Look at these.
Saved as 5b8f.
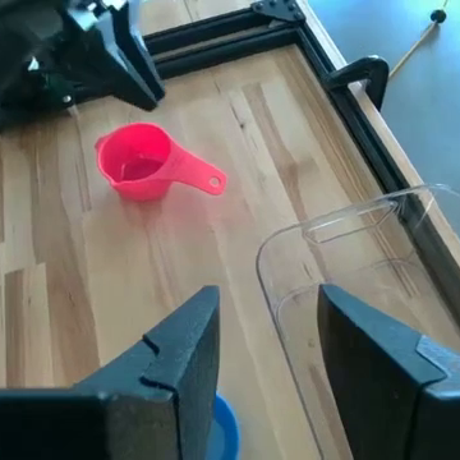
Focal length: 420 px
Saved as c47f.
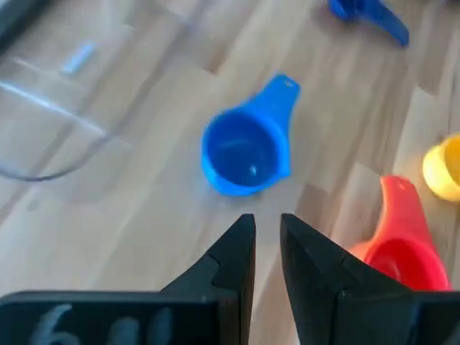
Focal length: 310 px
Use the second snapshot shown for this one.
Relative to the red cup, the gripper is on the left.
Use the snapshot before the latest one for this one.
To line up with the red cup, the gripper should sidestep left.
